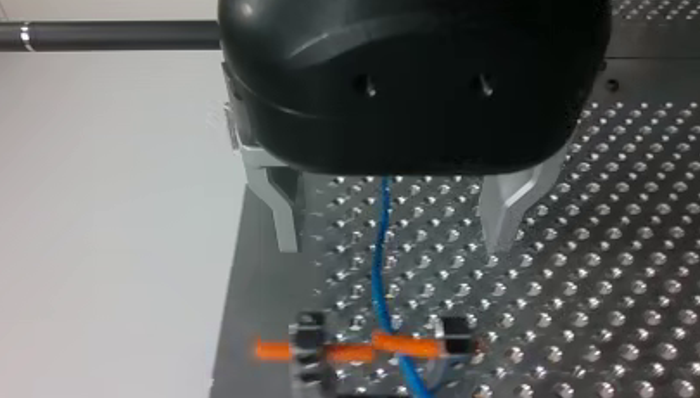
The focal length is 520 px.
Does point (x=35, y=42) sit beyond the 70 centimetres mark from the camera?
No
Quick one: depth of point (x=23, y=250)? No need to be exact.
33 centimetres
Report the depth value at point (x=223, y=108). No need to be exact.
42 centimetres
